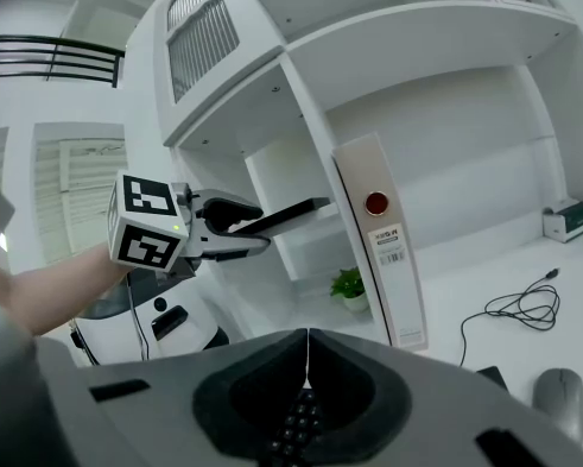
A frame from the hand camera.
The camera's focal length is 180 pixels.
The photo places the point at (x=206, y=213) at a depth of 233 millimetres.
The z-distance from the camera to the point at (x=206, y=296) is 859 millimetres.
Of the point at (x=153, y=138) and the point at (x=220, y=272), the one sitting further away is the point at (x=153, y=138).
In the depth comparison of the point at (x=384, y=291) and the point at (x=260, y=309), the closer one is the point at (x=384, y=291).
The point at (x=468, y=209) sits 349 millimetres from the camera.
The direct distance between the point at (x=384, y=291) and the point at (x=260, y=309) works out to 291 millimetres.
